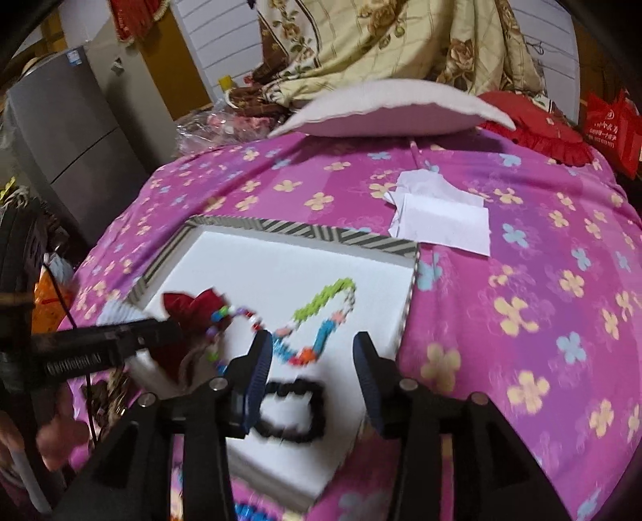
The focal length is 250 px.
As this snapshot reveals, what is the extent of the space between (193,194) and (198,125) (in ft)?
1.552

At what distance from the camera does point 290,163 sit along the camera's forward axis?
44.8cm

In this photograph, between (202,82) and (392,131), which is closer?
(392,131)

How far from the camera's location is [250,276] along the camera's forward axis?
276 mm

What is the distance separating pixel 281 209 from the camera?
0.353m

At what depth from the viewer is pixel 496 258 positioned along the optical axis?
8.05 inches

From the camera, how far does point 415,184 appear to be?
0.282 m

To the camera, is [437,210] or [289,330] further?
[437,210]

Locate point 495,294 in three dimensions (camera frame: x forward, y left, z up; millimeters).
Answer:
(183, -176, -19)

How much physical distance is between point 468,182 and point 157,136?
1.749 m

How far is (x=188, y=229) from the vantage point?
1.137ft

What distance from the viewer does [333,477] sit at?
13.0cm

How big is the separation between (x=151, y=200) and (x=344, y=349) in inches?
26.47

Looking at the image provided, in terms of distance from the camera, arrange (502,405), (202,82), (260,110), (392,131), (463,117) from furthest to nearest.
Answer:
(202,82) > (260,110) > (392,131) > (463,117) > (502,405)

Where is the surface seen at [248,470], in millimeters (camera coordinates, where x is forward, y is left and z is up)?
(138, 46, -149)

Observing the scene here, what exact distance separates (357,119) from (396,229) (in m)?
0.225

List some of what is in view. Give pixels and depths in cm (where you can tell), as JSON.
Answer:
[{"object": "red bow", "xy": [189, 305], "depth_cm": 24.5}, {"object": "white paper", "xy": [441, 217], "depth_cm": 23.3}, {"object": "black bracelet", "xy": [293, 413]}, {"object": "white pillow", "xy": [385, 110], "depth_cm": 31.2}]

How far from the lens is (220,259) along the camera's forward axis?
31.2 cm
